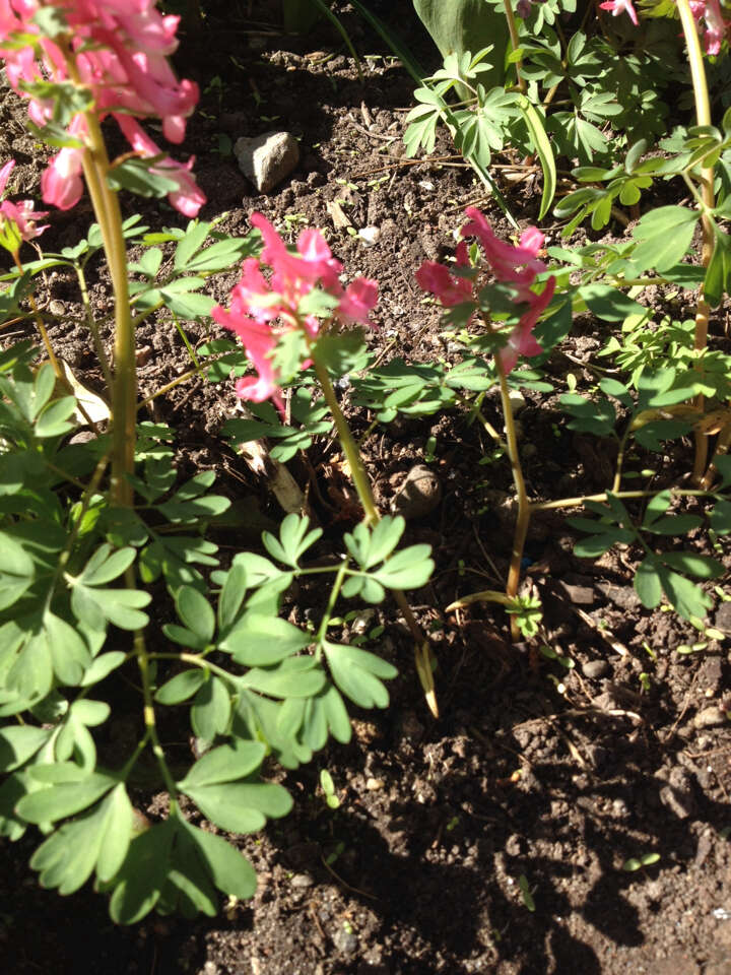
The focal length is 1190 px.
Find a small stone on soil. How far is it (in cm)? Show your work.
Location: (267, 157)
Edge pixels: (239, 166), (298, 149)
Size in the image = sqrt((298 - 239)^2 + (166 - 149)^2) = 61 px
Real size: about 2.9 cm
Distance from the camera = focal length * real size / size in the image = 1190 * 2.9 / 61 = 56.6 cm
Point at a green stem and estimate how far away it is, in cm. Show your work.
Location: (123, 310)
Edge pixels: (92, 112), (129, 505)
Size in the image = sqrt((129 - 92)^2 + (505 - 112)^2) = 395 px
Real size: about 12.1 cm
Distance from the camera = focal length * real size / size in the image = 1190 * 12.1 / 395 = 36.5 cm
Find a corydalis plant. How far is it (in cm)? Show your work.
Location: (292, 347)
Edge pixels: (260, 213), (435, 713)
Size in the image = sqrt((435 - 260)^2 + (713 - 213)^2) = 530 px
Real size: about 15.1 cm
Distance from the camera = focal length * real size / size in the image = 1190 * 15.1 / 530 = 33.9 cm
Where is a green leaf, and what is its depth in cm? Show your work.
Location: (541, 152)
Edge pixels: (524, 95), (549, 208)
Size in the image = sqrt((549 - 524)^2 + (208 - 95)^2) = 116 px
Real size: about 4.8 cm
Distance from the camera = focal length * real size / size in the image = 1190 * 4.8 / 116 = 49.2 cm
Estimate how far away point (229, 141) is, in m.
0.565
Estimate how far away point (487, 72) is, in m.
0.545
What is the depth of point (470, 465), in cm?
45.7
